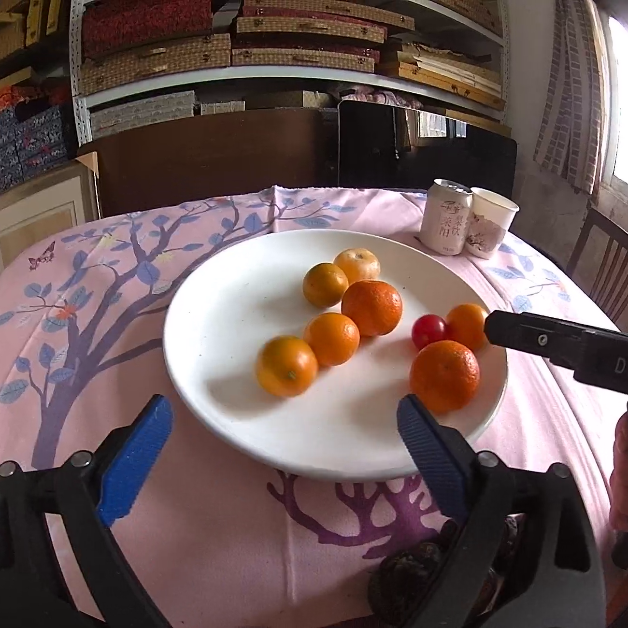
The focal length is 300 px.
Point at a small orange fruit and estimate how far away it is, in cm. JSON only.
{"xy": [332, 334], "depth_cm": 18.5}
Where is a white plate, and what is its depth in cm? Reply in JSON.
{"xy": [240, 299], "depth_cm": 25.2}
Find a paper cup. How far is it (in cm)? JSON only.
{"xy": [493, 210], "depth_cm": 28.8}
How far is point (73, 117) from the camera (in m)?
0.70
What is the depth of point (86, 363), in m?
0.21
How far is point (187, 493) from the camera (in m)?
0.14
